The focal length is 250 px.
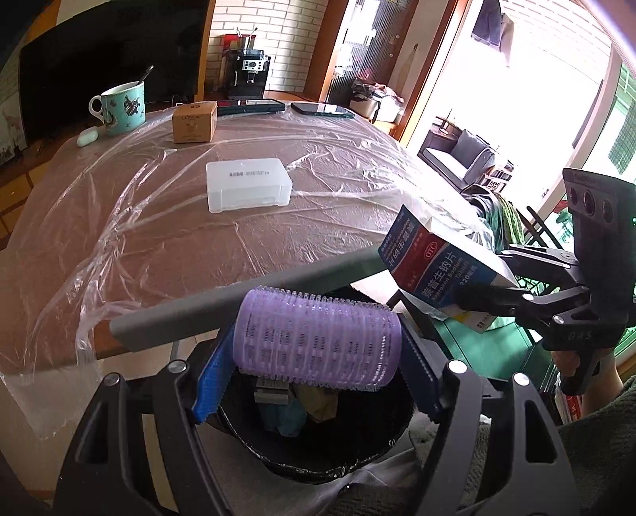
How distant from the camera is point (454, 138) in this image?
88.48 inches

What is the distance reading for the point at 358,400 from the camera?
0.349 m

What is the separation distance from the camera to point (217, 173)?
0.206m

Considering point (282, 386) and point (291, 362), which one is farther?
point (282, 386)

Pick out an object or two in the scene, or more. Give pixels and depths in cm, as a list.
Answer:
- desk [159, 238]: 17.5 cm
- purple hair roller [318, 337]: 9.0 cm
- black-lined trash bin [310, 456]: 18.3 cm

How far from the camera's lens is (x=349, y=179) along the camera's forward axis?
300 mm

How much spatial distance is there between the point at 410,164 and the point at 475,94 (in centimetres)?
317.3

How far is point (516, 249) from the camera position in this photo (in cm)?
16.8

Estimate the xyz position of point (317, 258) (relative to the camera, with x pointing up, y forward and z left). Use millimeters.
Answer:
(1, 204, -1)

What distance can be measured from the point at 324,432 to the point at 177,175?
0.411 m

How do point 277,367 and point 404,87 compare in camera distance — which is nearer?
point 277,367

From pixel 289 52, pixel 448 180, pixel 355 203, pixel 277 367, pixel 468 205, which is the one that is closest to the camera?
pixel 277 367

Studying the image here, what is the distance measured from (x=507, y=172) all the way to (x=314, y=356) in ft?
8.770

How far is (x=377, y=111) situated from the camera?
56.67 inches

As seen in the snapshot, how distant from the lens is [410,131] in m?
1.601

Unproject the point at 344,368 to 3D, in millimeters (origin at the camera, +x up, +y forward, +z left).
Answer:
(-42, 88, -11)

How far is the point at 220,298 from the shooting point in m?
0.140

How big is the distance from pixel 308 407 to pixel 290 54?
202.3cm
